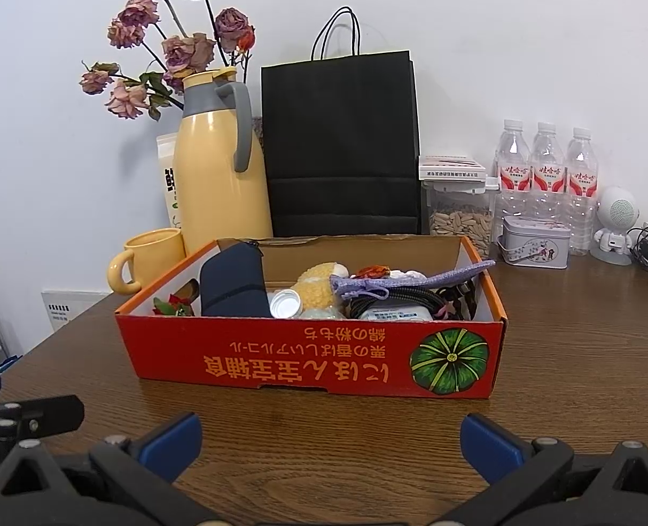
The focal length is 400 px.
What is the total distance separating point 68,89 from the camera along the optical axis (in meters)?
0.85

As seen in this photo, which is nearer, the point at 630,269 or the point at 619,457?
the point at 619,457

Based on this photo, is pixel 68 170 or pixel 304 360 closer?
pixel 304 360

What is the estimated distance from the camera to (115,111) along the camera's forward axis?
0.56 meters

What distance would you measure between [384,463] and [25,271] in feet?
4.74

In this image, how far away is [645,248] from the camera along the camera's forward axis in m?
0.55

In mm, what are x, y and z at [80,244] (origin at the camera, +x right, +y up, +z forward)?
(-711, 77, 1011)

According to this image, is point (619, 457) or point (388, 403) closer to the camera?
point (619, 457)

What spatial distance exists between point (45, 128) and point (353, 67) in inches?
36.69

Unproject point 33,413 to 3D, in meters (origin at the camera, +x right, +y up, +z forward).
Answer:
(-0.131, -0.061, 0.132)

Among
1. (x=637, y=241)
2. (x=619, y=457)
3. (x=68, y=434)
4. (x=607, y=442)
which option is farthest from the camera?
(x=637, y=241)

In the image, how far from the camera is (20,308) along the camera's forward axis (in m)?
1.23

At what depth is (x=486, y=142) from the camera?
2.116 ft

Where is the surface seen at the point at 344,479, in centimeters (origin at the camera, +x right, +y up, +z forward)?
(1.3, -13.6, 22.4)

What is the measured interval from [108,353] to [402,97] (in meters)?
0.53

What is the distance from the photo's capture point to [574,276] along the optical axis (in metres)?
0.51

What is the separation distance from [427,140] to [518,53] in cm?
24.3

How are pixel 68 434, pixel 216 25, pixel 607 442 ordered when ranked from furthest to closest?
pixel 216 25, pixel 68 434, pixel 607 442

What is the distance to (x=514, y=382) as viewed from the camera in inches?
11.81

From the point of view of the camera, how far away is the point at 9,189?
104.3 centimetres

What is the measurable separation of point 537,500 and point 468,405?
0.24 meters

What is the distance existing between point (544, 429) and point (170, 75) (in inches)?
25.93

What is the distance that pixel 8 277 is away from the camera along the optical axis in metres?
1.20
